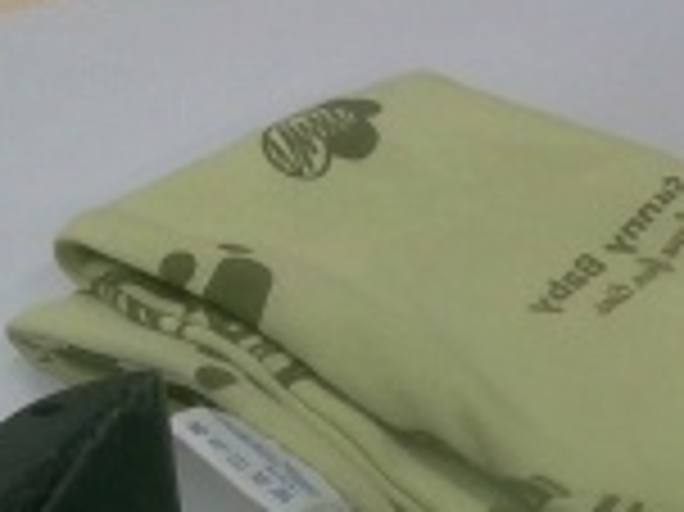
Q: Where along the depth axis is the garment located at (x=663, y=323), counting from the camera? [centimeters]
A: Looks like 19.0 cm.
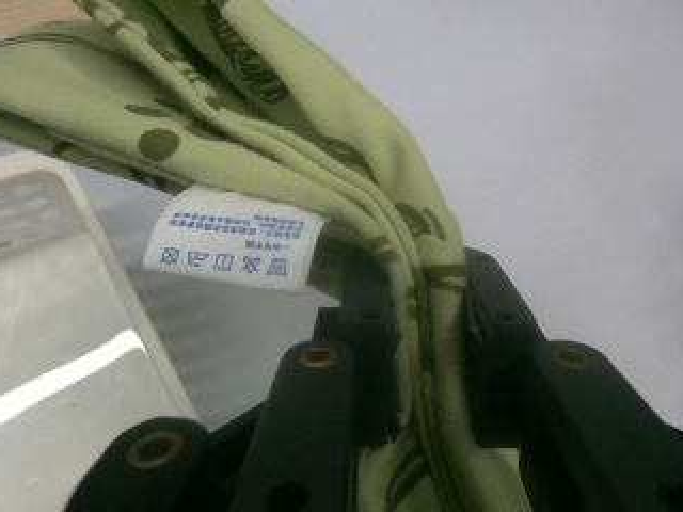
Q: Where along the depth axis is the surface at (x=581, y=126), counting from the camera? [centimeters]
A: Looks like 40.9 cm.
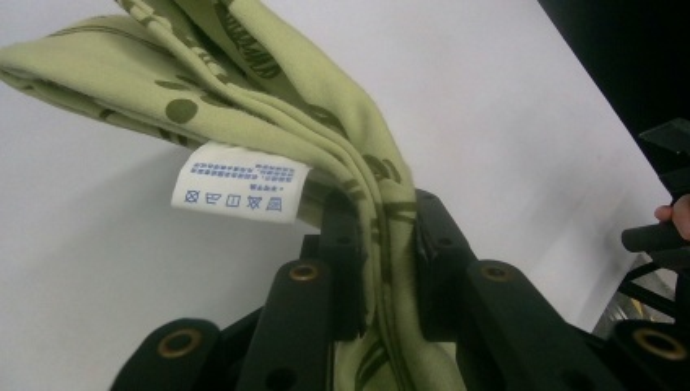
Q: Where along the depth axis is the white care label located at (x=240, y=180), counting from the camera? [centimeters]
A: Looks like 8.4 cm.
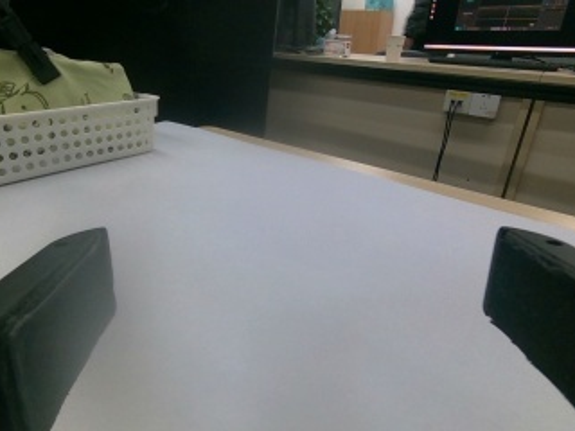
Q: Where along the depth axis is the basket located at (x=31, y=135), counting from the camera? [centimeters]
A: Looks like 40.4 cm.
